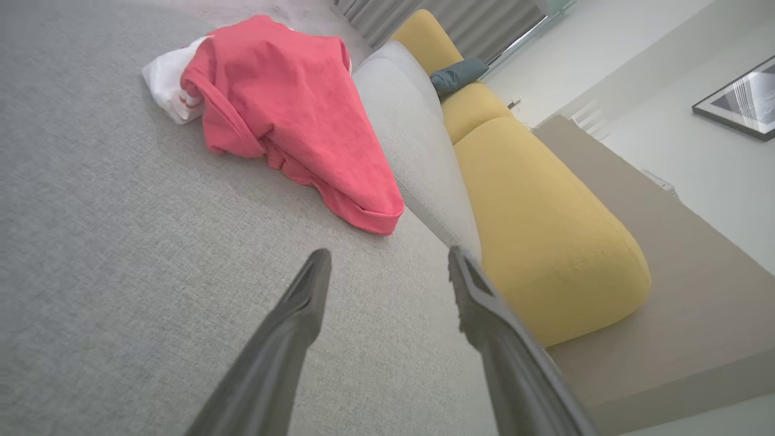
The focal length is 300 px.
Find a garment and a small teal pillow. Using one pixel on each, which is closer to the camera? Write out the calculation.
Garment: at (267, 71), depth ≈ 22.5 cm
Small teal pillow: at (464, 71), depth ≈ 224.1 cm
Comparison: 22.5 < 224.1
Closer to the camera: garment
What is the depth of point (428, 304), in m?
0.344
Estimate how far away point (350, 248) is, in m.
0.291
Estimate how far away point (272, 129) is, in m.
0.223
